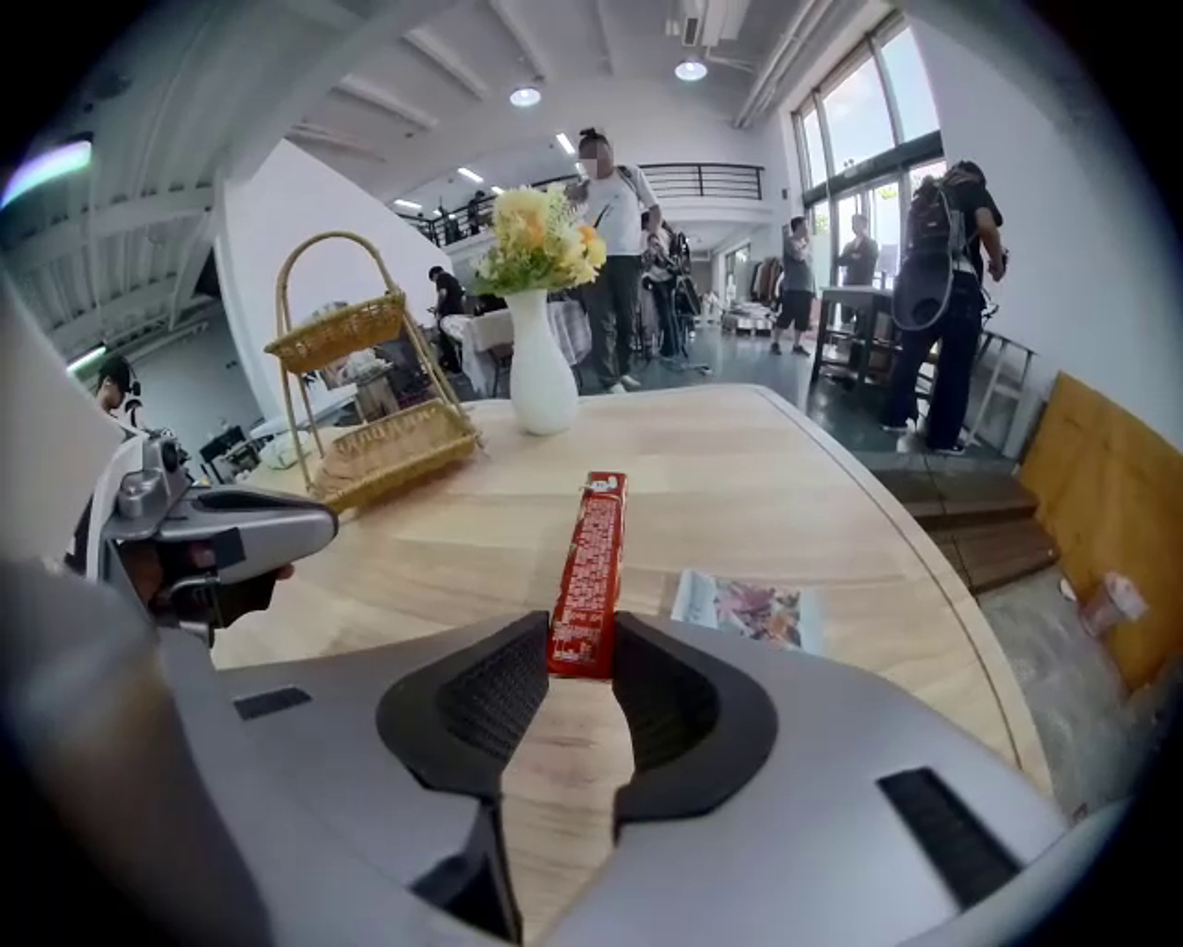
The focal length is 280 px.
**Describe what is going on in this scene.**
A gripper is reaching over a light wooden table towards a narrow red packet, with a vase of flowers, a two-tier wicker basket and a colourful flat packet also on the table. A second gripper-like device is at the left. Behind the table, several people are standing around a large, bright room with high ceilings and tall windows.

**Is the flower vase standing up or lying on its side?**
The vase is standing upright on the table.

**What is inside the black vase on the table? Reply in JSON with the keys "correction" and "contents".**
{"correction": "The vase is white, not black.", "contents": "yellow and orange flowers with green leaves"}

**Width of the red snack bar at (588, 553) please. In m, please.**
0.025 m

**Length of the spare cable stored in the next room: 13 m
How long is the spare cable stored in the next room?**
The spare cable is 13 m long.

